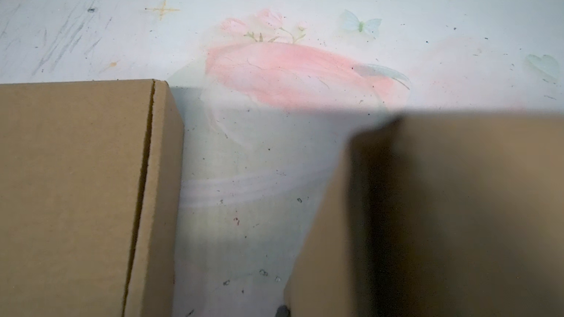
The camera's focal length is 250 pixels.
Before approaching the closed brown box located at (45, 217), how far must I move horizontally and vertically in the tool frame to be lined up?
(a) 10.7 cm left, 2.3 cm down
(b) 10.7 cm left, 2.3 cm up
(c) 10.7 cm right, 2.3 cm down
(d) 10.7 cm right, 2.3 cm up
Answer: (b)
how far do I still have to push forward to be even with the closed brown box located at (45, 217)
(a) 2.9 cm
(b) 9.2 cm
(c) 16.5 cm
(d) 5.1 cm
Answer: (a)
